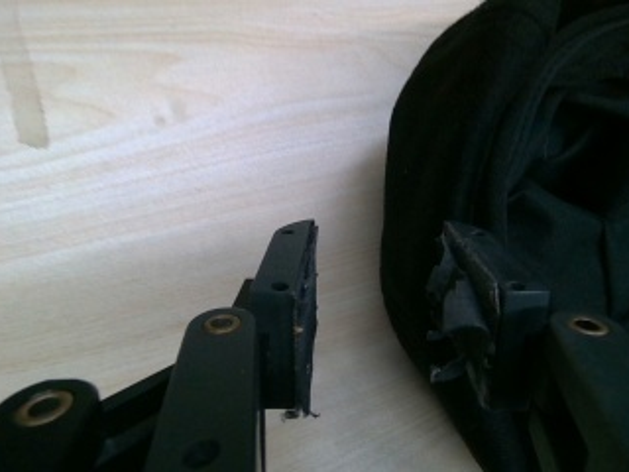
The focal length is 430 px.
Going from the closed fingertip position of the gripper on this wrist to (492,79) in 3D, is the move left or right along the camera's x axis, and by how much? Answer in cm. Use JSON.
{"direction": "right", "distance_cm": 3.0}

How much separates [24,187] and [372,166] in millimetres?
135

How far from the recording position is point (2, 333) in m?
0.148

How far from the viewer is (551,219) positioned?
0.516 ft

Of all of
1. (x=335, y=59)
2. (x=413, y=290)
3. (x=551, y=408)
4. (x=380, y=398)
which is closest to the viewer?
(x=551, y=408)

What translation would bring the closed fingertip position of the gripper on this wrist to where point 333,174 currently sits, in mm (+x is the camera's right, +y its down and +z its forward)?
(-9, -29, 76)

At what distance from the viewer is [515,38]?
112 millimetres

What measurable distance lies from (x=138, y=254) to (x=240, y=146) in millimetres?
59

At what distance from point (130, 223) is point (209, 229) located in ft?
0.093

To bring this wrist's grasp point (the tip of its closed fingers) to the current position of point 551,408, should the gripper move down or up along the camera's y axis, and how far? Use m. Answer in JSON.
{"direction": "down", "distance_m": 0.026}

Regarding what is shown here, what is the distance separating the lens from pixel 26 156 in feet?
0.534

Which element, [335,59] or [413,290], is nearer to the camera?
[413,290]

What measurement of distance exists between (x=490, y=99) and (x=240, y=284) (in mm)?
109

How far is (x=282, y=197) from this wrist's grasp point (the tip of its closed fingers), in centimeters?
7.7

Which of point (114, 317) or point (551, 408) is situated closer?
point (551, 408)

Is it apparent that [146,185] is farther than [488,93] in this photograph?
Yes

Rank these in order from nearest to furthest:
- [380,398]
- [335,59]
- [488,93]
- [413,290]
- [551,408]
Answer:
[551,408] → [488,93] → [413,290] → [380,398] → [335,59]

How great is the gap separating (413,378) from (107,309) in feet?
0.391

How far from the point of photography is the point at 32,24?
175mm

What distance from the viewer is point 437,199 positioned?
4.87 inches

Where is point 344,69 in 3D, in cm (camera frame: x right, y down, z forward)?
(1.5, -7.8, 20.0)

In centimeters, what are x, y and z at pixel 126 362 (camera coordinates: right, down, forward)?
(-6.5, 4.4, 15.3)

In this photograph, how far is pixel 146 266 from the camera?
6.37 inches

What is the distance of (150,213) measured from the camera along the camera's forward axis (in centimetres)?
16.7

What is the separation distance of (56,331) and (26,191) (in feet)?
0.169

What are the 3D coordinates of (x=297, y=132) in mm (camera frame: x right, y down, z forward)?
(-7, -45, 188)

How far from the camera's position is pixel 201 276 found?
165mm
